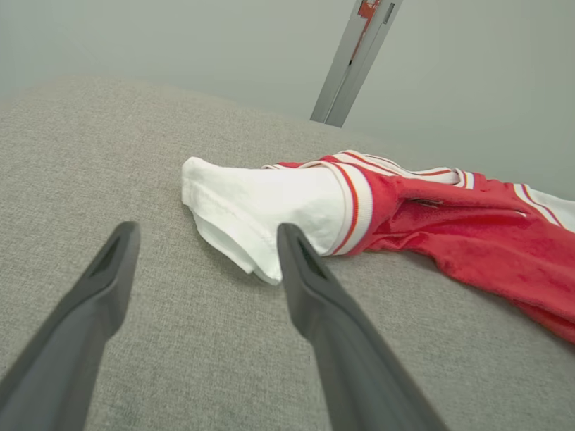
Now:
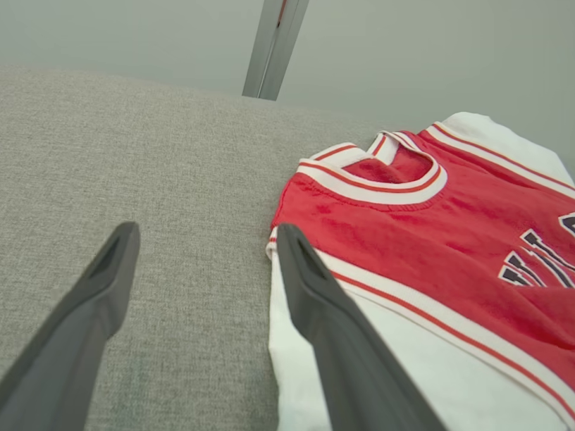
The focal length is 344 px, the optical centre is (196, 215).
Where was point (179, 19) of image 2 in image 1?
[261, 51]
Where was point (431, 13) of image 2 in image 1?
[499, 63]
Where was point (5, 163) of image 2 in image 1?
[149, 152]
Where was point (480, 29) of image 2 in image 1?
[547, 81]
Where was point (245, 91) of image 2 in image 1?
[313, 117]
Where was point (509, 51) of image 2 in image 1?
out of view
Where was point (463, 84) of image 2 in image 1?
[526, 131]
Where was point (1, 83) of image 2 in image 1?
[131, 94]
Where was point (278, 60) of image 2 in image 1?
[347, 93]
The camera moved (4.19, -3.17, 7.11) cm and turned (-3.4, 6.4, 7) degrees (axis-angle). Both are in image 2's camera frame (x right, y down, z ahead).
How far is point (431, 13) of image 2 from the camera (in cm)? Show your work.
Match in image 1: (499, 63)
Lens distortion: too large to triangulate
Depth ≈ 58.5 cm
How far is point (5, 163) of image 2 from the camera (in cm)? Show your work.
Match in image 1: (149, 152)
Lens distortion: small
Without the rotation = (149, 152) rotated by (3.4, -6.4, -7) degrees = (99, 138)
Parallax in x = 99 − 5 = 94 px
Pixels from centre = 99 − 196 = -97 px
Depth = (focal length × move right − pixels from centre × move ahead) / parallax = (344 × 4.19 − (-97) × 7.11) / 94 = (1441.36 − (-689.67)) / 94 = 2131.03 / 94 = 22.7 cm
